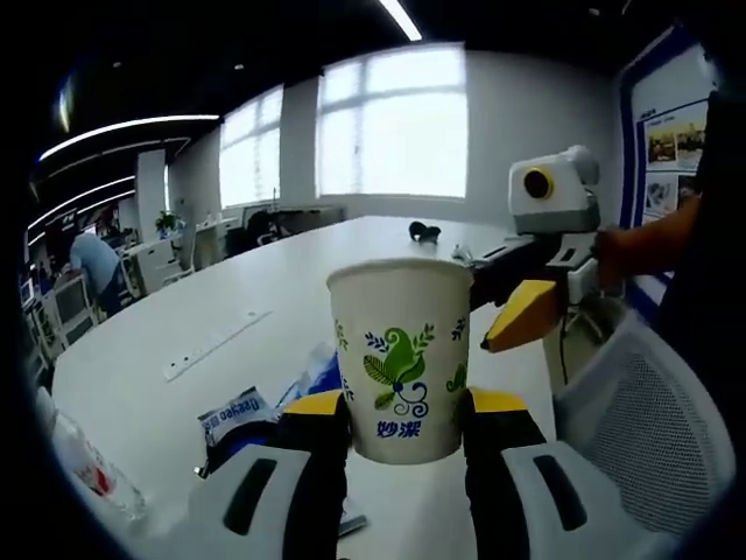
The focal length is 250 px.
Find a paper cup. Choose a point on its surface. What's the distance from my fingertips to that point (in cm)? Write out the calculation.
Where the fingertips would meet: at (393, 382), depth ≈ 12.4 cm
Paper cup: at (400, 309), depth ≈ 8.6 cm
Forward = object depth − fingertip depth = 8.6 − 12.4 = -3.8 cm
Right of the fingertips ≈ 0.3 cm
Down from the fingertips ≈ -4.3 cm
Straight-line distance = √(forward² + right² + down²) = √((-3.8)² + 0.3² + (-4.3)²) = 5.7 cm
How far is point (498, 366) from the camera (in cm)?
35.5
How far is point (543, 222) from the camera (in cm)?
17.2
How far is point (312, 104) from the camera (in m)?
2.247
